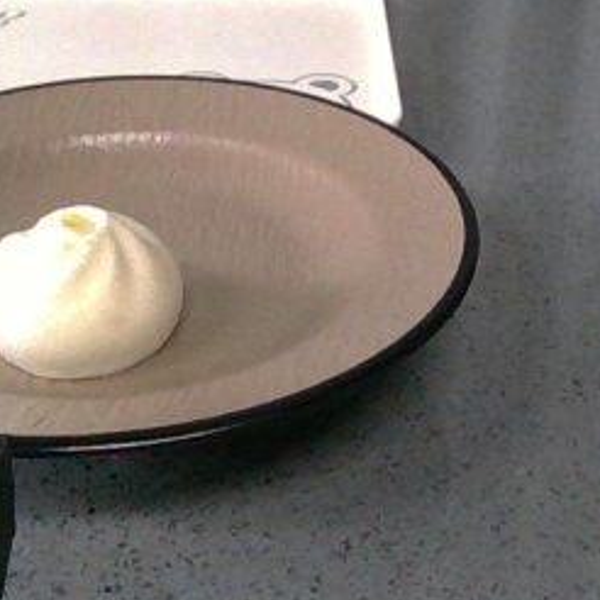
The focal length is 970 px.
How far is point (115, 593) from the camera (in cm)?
23.9
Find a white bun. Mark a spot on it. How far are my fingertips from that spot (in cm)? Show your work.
Where the fingertips would meet: pixel (387, 462), depth ~ 10.0 cm
White bun: pixel (79, 293), depth ~ 26.0 cm
Ahead = object depth - fingertip depth = 26.0 - 10.0 = 16.0 cm
Right of the fingertips ~ -7.0 cm
Down from the fingertips ~ -0.9 cm
Straight-line distance = sqrt(ahead**2 + right**2 + down**2) = sqrt(16.0**2 + (-7.0)**2 + (-0.9)**2) = 17.5 cm
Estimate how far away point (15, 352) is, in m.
0.269
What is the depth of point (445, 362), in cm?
32.4
